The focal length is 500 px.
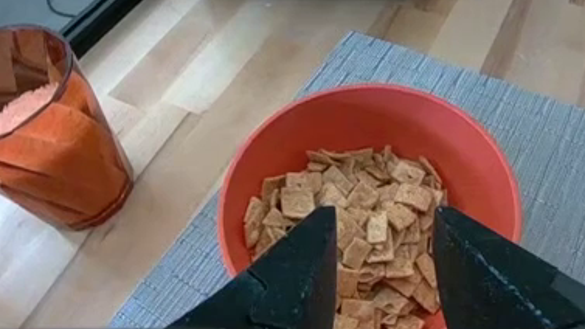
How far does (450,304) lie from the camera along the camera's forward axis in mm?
91

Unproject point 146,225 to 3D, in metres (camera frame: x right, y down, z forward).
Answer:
(-0.096, 0.041, 0.349)

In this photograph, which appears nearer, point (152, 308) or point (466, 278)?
point (466, 278)

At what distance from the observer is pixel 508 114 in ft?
1.15

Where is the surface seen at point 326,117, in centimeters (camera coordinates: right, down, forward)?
(2.1, -2.9, 30.1)

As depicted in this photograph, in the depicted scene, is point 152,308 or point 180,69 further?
point 180,69

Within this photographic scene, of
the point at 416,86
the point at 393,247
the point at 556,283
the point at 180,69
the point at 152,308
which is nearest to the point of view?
the point at 556,283

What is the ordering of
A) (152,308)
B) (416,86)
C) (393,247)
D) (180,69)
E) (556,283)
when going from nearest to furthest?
1. (556,283)
2. (393,247)
3. (152,308)
4. (416,86)
5. (180,69)

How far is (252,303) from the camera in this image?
0.07 m

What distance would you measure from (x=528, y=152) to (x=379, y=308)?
0.16 metres

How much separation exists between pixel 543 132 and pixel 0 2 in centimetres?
218.5

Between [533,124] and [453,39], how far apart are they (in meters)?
0.10

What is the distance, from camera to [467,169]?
0.28 metres

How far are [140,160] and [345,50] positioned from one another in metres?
0.18

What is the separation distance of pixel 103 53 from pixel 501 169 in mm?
355

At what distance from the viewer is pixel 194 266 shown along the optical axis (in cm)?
32.6

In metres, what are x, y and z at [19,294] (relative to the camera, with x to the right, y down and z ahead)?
(-0.171, 0.081, 0.336)

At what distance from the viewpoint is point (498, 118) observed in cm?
34.9

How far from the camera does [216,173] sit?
14.28 inches

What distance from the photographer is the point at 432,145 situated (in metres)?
0.29

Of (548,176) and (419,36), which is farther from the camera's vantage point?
(419,36)

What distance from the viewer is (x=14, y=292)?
0.34 metres

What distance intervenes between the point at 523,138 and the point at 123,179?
277mm
